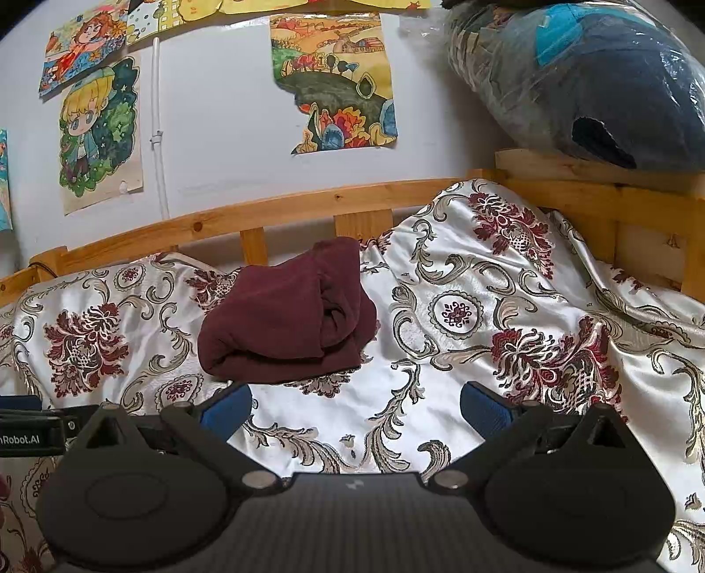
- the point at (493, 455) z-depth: 0.063 metres
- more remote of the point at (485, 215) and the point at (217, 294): the point at (217, 294)
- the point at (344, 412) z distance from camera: 0.311 metres
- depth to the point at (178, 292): 0.533 metres
